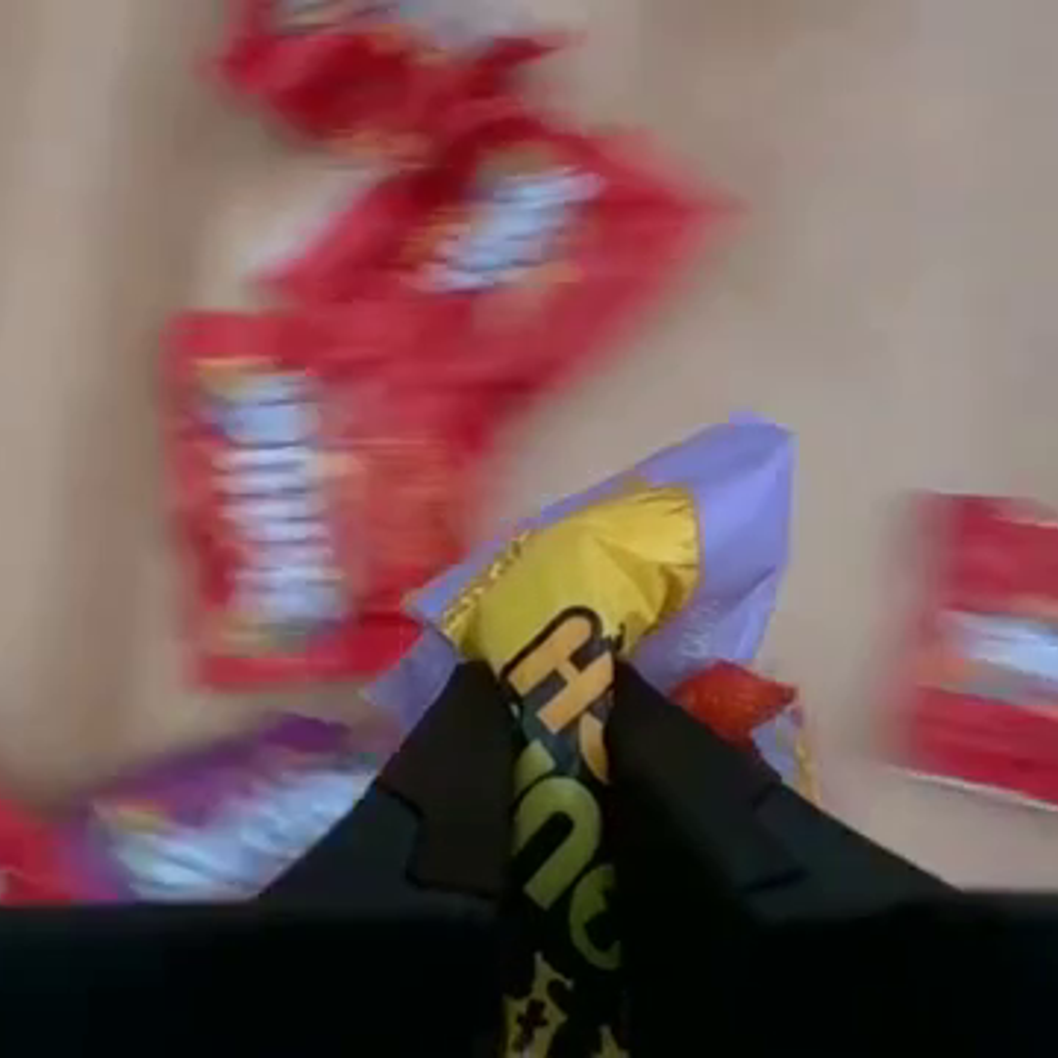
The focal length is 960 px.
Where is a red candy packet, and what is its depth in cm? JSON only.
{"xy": [515, 245], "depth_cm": 21.3}
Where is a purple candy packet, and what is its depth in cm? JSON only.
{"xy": [195, 827], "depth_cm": 18.8}
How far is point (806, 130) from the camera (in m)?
0.241
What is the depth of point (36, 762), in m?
0.195
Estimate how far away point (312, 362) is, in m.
0.204
